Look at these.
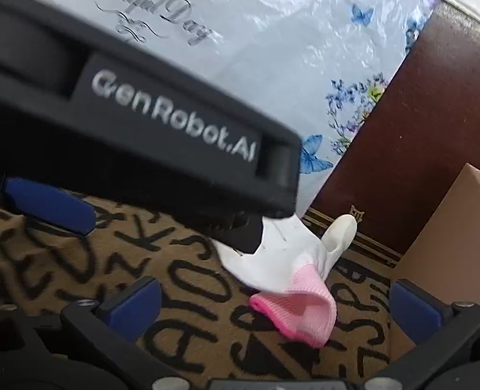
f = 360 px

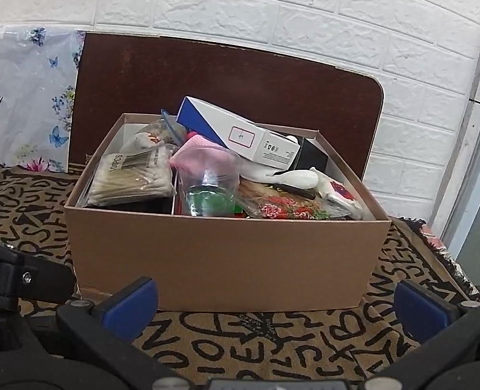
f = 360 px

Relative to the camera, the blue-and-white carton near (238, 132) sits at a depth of 14.6 in.
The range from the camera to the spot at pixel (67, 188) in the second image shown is 20.2 in.
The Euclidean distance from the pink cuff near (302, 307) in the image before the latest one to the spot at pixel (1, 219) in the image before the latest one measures 6.0 in.
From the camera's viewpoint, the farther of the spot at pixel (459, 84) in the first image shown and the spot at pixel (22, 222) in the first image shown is the spot at pixel (459, 84) in the first image shown.
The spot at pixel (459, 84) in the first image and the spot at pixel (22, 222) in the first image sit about 12.8 in from each other.
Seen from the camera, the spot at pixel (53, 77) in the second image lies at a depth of 20.9 in.
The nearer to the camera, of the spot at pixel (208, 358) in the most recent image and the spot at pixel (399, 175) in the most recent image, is the spot at pixel (208, 358) in the most recent image.
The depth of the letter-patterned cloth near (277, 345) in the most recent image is 11.7 in.
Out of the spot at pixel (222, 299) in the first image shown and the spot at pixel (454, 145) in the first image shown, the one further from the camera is the spot at pixel (454, 145) in the first image shown.
